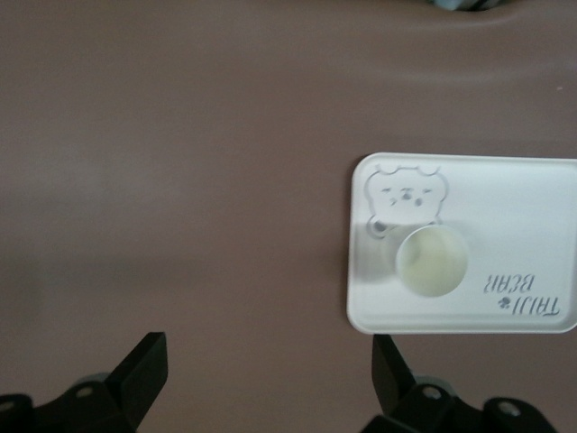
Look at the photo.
Point (394, 130) has a depth from the camera of 0.42 m.
The estimated depth of the tray near (523, 193) from the camera is 0.43 m.
The direct distance between point (332, 250) and the tray near (523, 193) works out to 0.25 m.
Of point (153, 361) and point (332, 250), the one nearer the lens is point (153, 361).
Point (243, 196) sits 0.42 m from the camera.
